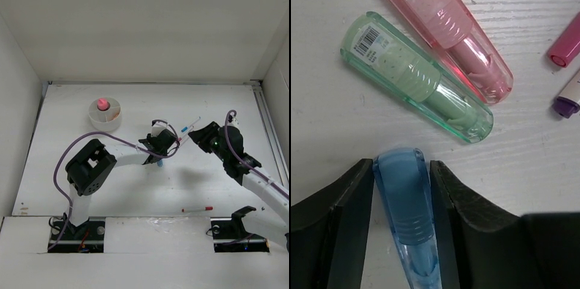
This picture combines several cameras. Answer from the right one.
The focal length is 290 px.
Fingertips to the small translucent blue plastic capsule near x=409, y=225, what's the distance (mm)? 30mm
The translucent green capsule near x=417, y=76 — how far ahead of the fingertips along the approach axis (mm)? 26mm
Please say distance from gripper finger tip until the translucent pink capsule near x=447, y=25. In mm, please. 73mm
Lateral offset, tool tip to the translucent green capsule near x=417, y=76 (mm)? right by 9mm
